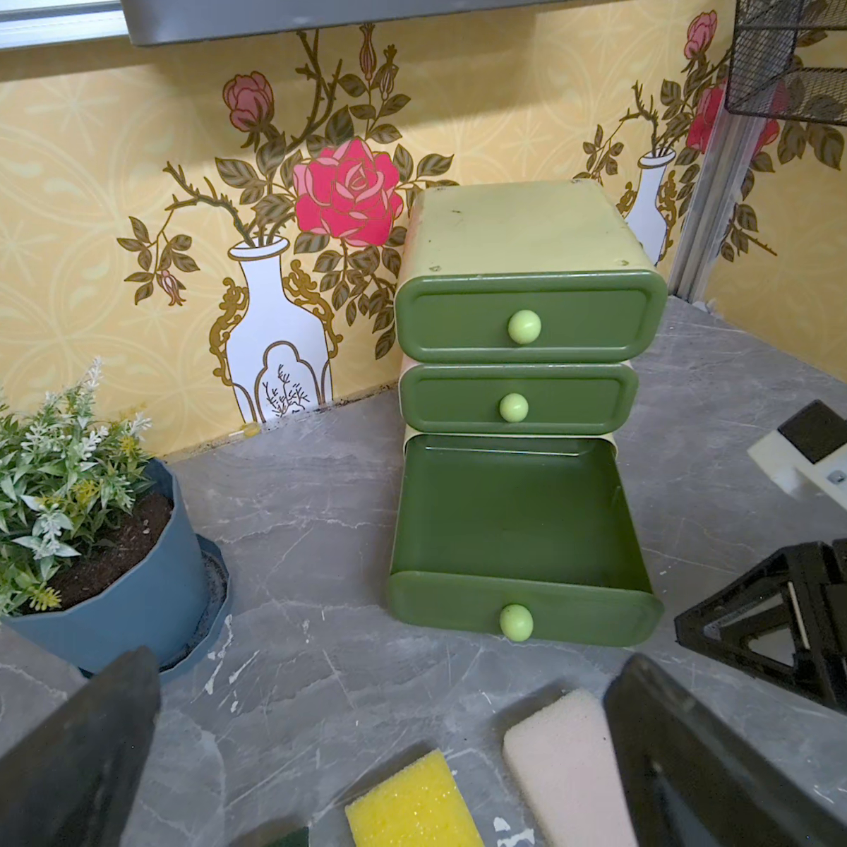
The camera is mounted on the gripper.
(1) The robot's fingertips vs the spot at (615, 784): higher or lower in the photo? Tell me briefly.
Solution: The robot's fingertips are higher in the photo.
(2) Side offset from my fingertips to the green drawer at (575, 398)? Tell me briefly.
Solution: Probably 16.1 centimetres to the right.
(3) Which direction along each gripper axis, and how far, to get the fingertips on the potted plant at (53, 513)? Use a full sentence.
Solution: Move the gripper 18.8 centimetres to the left, 8.7 centimetres down and 15.9 centimetres forward.
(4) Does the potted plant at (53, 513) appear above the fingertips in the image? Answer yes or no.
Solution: Yes.
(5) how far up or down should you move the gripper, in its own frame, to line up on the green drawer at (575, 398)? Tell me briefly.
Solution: Go 7.5 centimetres down.
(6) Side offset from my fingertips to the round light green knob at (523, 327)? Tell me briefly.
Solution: Probably 11.1 centimetres to the right.
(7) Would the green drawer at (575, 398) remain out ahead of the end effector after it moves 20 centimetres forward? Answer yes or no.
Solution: Yes.
